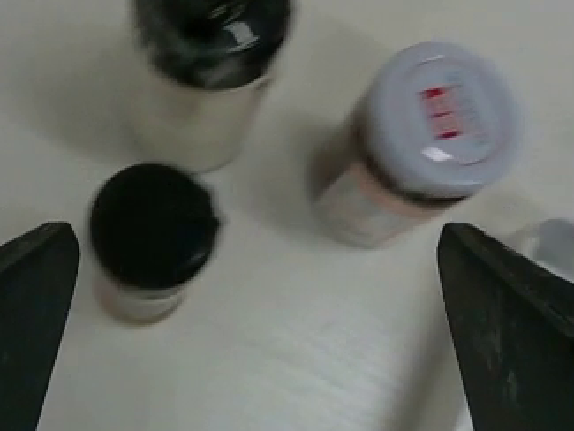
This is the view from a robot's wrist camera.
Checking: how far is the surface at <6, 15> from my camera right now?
The estimated depth of the surface at <6, 15> from the camera is 32.9 centimeters.
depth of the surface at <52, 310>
The surface at <52, 310> is at a depth of 13.9 centimeters.
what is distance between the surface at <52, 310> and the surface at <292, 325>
The surface at <292, 325> lies at a distance from the surface at <52, 310> of about 19.1 centimeters.
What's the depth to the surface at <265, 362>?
The distance between the lens and the surface at <265, 362> is 31.3 centimeters.
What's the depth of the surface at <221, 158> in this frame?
The surface at <221, 158> is at a depth of 32.1 centimeters.
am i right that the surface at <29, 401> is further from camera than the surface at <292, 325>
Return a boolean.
false
